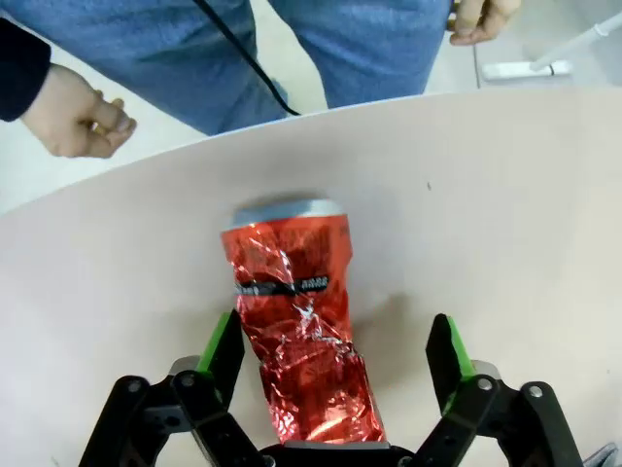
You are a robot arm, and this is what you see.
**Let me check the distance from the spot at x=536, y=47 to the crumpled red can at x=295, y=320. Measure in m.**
Somewhere around 1.465 m.

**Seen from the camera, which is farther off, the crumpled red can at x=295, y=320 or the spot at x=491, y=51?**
Probably the spot at x=491, y=51.

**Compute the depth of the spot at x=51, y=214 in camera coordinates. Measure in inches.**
The camera is 6.2 in from the spot at x=51, y=214.

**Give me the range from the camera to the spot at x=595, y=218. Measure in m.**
Close to 0.173 m.

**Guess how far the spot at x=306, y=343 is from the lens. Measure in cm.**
Approximately 12.4 cm.

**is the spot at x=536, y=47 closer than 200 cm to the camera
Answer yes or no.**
yes

